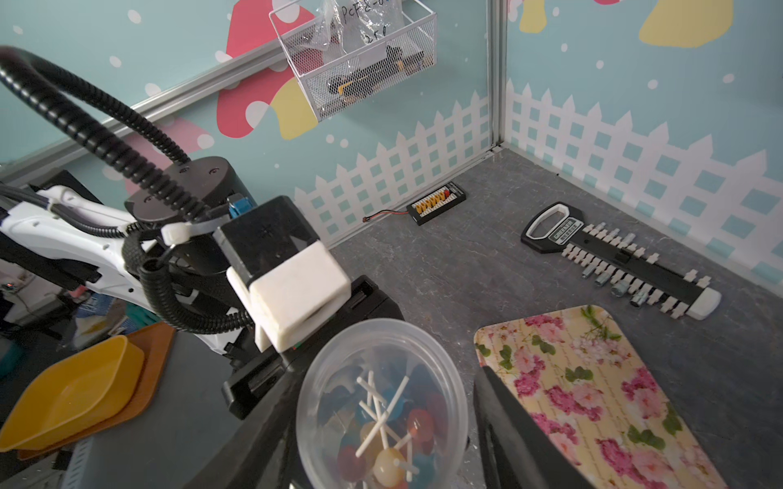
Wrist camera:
**tell me up or down in the wrist image to point at the candies @ column 385, row 435
Format: JSON**
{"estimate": "down"}

**relative position of the jar @ column 381, row 402 wrt fingertips in gripper coords
I need it in cm. Format: JSON Count left and down and forward as positive.**
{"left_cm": 0.2, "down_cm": 0.6, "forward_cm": 0.1}

